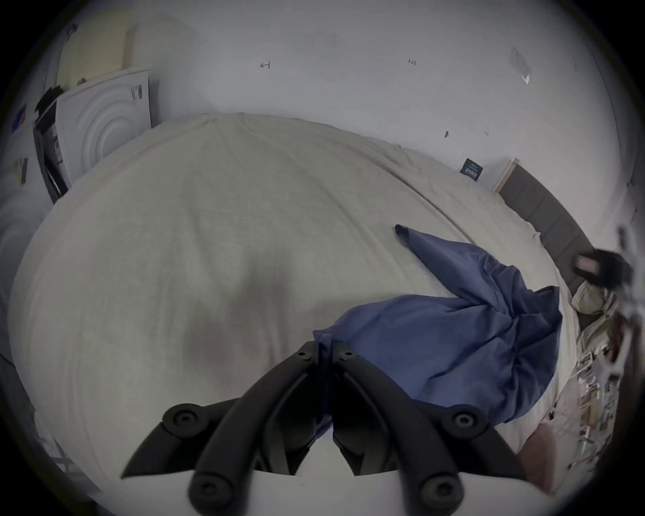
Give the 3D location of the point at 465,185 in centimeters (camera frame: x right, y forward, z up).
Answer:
(65.2, 68.0, 33.4)

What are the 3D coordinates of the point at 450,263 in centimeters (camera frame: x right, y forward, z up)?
(18.0, 23.2, -0.7)

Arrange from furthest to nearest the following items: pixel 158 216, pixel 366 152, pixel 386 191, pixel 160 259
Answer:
pixel 366 152
pixel 386 191
pixel 158 216
pixel 160 259

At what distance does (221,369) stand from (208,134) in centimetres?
59.2

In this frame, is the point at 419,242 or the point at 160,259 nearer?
the point at 160,259

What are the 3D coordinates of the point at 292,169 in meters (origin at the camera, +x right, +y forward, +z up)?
(-0.058, 0.336, 0.170)

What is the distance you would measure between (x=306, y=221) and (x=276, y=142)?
0.318m

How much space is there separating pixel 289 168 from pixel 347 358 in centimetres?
34.3

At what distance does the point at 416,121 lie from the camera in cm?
73.9

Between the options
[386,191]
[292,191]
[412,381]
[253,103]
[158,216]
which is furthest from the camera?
[253,103]

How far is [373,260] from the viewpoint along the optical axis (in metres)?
0.234

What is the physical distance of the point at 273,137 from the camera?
443 millimetres

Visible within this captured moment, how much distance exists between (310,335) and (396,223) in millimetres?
230

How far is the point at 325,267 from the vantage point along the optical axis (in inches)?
8.30

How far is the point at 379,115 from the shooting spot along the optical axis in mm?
735

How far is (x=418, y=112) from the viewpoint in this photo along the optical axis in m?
0.700

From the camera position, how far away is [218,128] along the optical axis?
0.457 metres

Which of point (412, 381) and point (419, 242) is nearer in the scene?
point (412, 381)

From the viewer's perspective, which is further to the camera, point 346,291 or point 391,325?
point 346,291

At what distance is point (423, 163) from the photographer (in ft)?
2.162

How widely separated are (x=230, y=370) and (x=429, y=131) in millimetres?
1188

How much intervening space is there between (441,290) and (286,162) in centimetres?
35.6

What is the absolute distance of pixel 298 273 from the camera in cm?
19.8
